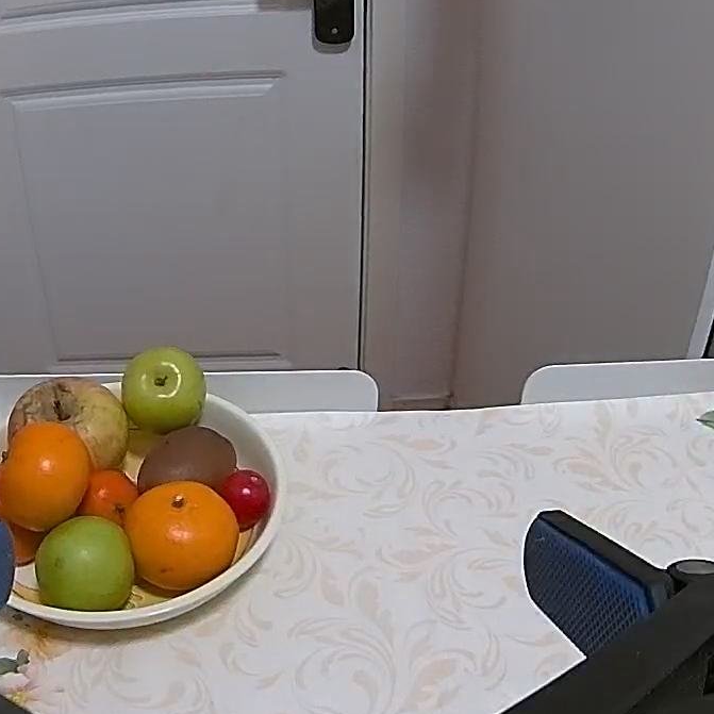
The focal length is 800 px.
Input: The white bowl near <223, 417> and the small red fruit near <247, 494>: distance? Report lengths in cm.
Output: I get 8cm.
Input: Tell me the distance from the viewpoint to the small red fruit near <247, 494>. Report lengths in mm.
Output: The small red fruit near <247, 494> sits about 437mm away.
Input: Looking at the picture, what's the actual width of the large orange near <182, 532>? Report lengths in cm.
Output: Somewhere near 6cm.
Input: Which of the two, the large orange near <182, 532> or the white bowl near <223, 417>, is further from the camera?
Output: Looks like the white bowl.
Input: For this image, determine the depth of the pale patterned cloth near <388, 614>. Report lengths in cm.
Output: Somewhere near 40cm.
